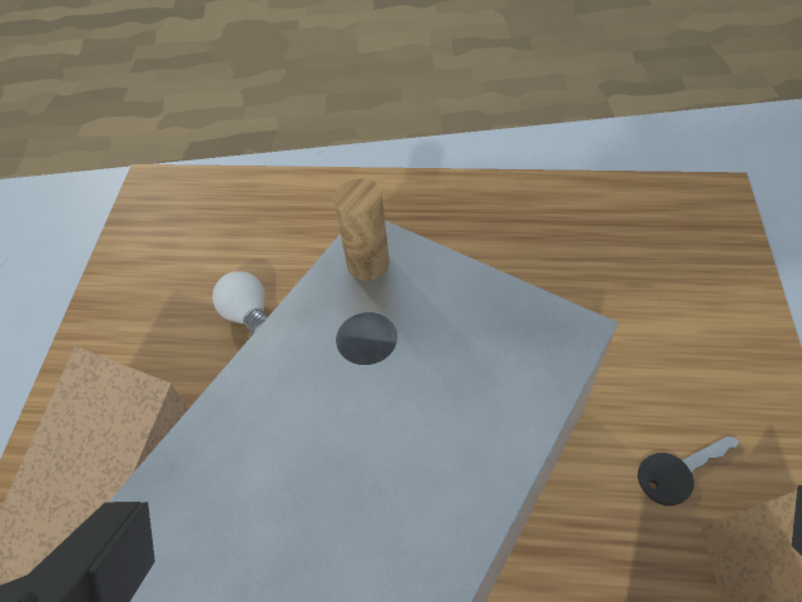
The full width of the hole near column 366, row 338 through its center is 2.4 centimetres.
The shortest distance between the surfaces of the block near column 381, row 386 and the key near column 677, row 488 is 3.3 centimetres.
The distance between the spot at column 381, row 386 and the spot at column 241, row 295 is 12.5 centimetres.
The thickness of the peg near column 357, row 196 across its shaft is 1.8 centimetres.
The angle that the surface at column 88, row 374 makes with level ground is 21 deg.
